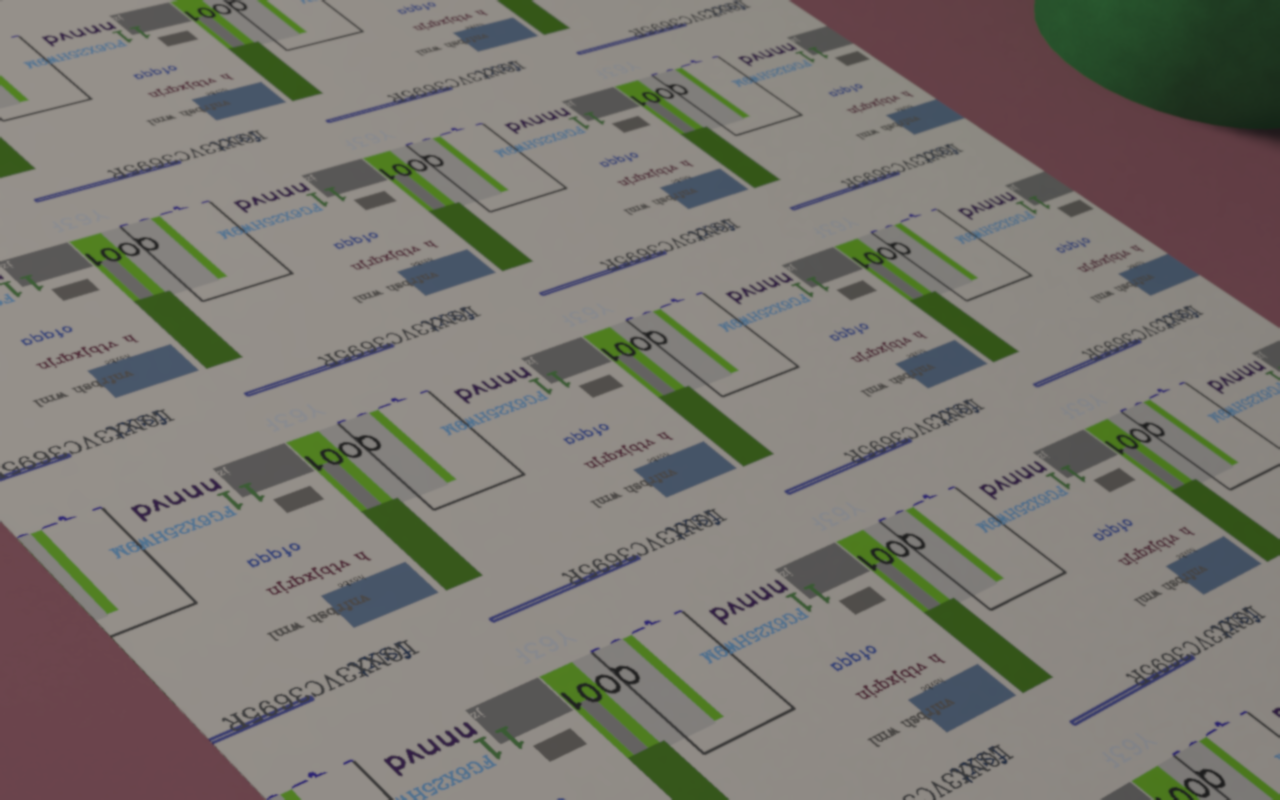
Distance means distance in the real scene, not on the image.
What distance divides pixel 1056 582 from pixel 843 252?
0.084m

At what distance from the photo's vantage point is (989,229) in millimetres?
471

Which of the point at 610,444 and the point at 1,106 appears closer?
the point at 610,444

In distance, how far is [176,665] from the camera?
0.347 m

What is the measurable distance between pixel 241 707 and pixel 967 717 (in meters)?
0.096

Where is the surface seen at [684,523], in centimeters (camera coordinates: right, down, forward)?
(0.6, 1.7, 38.9)

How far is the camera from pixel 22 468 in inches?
14.66

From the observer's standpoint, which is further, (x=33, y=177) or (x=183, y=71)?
(x=183, y=71)

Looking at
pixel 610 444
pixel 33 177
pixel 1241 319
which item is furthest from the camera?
pixel 1241 319

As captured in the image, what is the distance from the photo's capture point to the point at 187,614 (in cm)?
35.5

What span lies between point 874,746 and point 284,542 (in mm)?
83

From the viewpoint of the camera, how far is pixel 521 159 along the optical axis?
1.513 feet

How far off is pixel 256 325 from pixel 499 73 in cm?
9.3

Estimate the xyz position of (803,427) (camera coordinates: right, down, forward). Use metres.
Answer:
(0.025, 0.004, 0.414)

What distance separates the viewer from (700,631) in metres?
0.371

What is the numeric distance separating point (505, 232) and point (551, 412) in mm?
48

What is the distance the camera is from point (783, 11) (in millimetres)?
522

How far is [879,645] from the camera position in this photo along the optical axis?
0.376m

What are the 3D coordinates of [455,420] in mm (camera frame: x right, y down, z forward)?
(-27, 3, 399)

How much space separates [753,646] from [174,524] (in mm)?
79

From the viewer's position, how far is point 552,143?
0.467 meters

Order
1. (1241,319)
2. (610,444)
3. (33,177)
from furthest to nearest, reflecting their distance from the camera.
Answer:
(1241,319) → (33,177) → (610,444)
